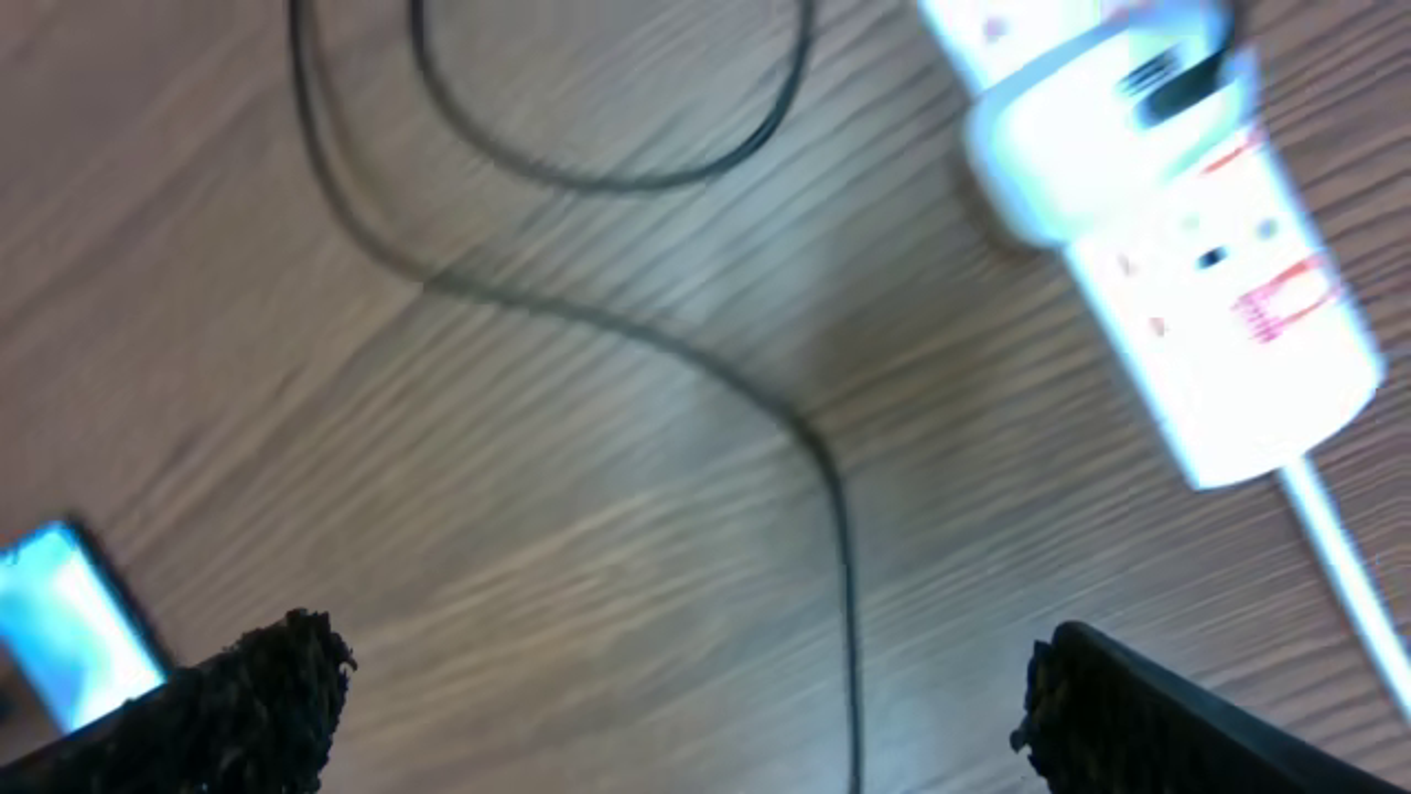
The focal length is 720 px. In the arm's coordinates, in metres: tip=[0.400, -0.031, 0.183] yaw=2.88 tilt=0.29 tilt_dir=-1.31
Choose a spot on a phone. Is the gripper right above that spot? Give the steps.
Phone: pixel (80, 642)
Spot straight below the gripper: (772, 400)
Gap right in the image ≈ -0.335 m
Gap up in the image ≈ -0.133 m
Image right, in the arm's axes = (cos(yaw), sin(yaw)) = (cos(2.88), sin(2.88)) = (-0.966, 0.259)
Image up, in the arm's axes = (-sin(yaw), cos(yaw)) = (-0.259, -0.966)
Move = gap right * image right + gap up * image up = -0.335 * (-0.966, 0.259) + (-0.133) * (-0.259, -0.966) = (0.358, 0.042) m
Goal = tip + move = (0.400, -0.031) + (0.358, 0.042) = (0.758, 0.011) m
Distance to move = sqrt(0.358^2 + 0.042^2) = 0.360 m
Lined up (within 0.02 m)? 0.360 >= 0.02, so no
